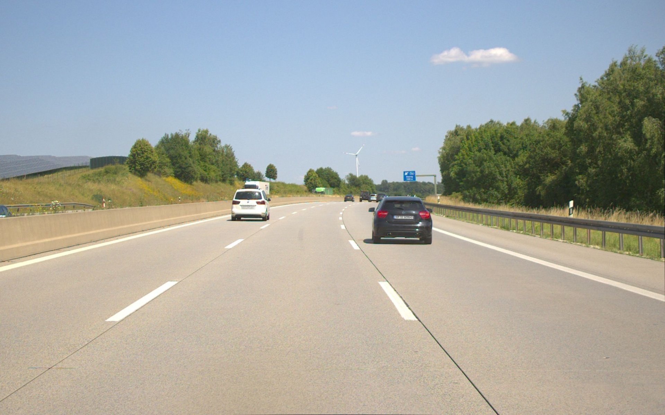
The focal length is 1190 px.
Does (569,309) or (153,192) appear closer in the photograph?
(569,309)

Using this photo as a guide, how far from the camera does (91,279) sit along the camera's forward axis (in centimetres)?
1963

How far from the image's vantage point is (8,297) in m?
16.3

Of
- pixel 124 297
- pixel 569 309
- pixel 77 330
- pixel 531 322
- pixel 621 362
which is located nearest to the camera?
pixel 621 362

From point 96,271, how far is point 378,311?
26.8 feet

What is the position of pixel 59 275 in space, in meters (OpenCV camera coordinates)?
(-4.68, 1.24, 20.53)

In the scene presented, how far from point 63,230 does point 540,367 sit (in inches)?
853

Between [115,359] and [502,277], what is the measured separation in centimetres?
1151

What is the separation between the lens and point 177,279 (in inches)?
783

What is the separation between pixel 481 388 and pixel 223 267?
1443cm

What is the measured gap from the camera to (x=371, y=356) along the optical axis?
35.8ft

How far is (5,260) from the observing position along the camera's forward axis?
79.1 ft

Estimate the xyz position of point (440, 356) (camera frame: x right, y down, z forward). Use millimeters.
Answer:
(1021, 1402, 10959)

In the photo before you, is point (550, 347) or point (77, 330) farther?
point (77, 330)

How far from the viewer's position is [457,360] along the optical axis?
10.8 meters

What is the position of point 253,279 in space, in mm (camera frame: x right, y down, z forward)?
(-1304, 1281, 20004)

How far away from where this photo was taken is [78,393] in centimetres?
888

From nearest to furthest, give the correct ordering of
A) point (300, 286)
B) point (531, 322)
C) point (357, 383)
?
point (357, 383)
point (531, 322)
point (300, 286)

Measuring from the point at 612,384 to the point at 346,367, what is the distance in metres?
2.24

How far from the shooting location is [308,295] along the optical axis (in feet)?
56.4

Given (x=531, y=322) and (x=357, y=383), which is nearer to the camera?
(x=357, y=383)

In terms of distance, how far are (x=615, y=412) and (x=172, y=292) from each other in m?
10.2

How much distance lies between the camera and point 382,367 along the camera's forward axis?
10.3m
